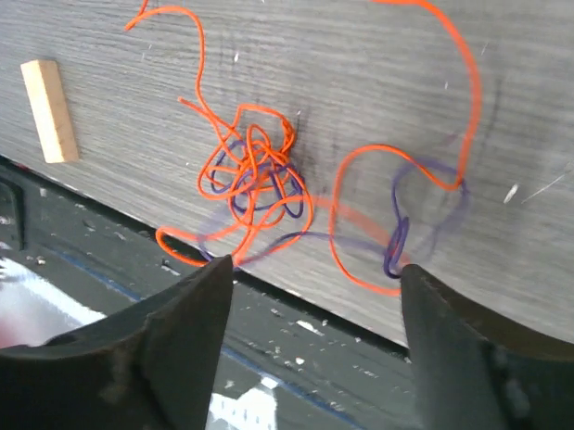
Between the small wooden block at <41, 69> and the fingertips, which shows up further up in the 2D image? The small wooden block at <41, 69>.
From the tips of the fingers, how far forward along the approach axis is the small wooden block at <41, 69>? Roughly 19.1cm.
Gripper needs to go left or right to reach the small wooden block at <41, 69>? Left.
